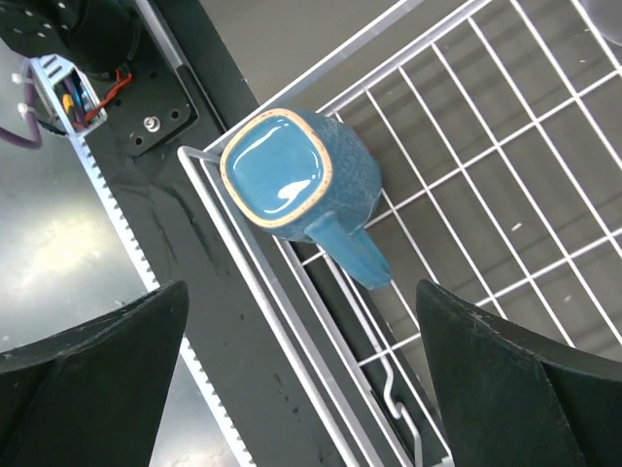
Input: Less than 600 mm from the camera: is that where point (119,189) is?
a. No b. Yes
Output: b.
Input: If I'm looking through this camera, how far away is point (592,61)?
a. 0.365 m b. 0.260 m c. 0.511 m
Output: b.
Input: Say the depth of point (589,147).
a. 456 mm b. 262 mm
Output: b.
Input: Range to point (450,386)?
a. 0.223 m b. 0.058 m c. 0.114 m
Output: c.
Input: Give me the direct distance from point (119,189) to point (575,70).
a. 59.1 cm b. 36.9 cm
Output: b.
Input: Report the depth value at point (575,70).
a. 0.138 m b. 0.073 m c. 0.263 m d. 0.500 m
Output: c.
